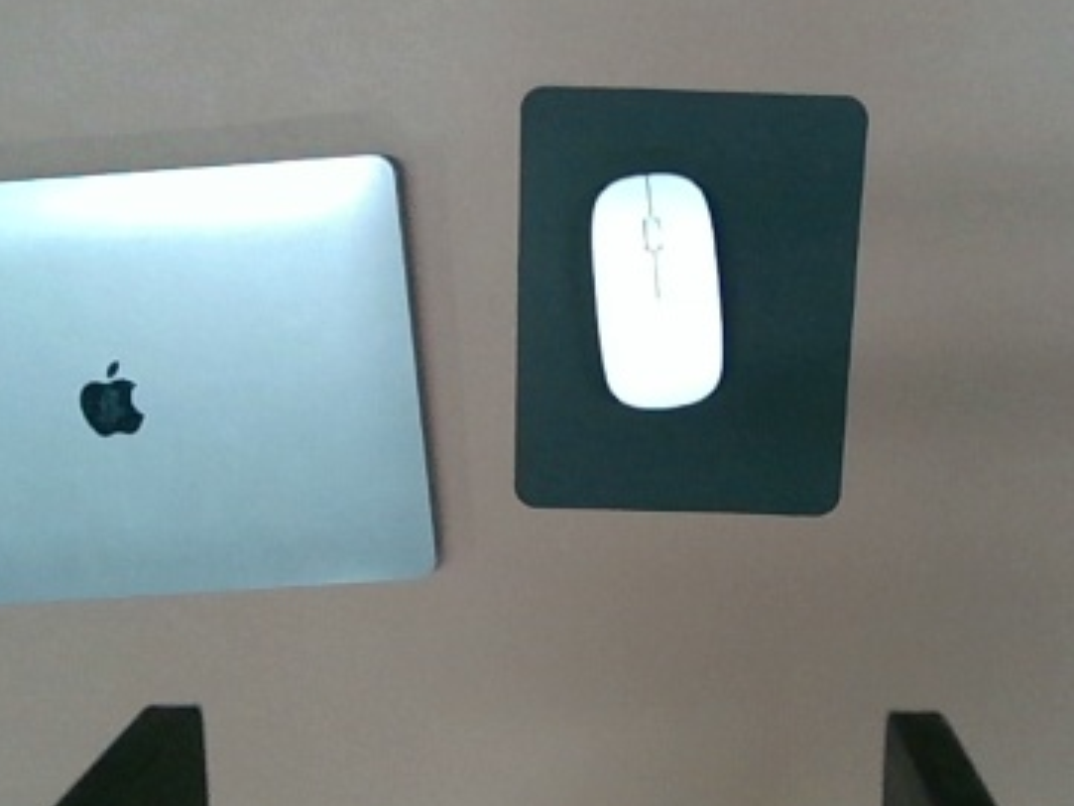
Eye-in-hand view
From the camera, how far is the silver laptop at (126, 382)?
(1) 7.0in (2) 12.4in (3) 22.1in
3
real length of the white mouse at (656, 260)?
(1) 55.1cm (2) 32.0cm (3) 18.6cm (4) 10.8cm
4
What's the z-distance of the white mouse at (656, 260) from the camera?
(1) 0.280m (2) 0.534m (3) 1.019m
2
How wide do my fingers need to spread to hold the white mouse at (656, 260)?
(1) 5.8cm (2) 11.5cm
1
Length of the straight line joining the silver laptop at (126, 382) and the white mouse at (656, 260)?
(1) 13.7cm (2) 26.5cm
2
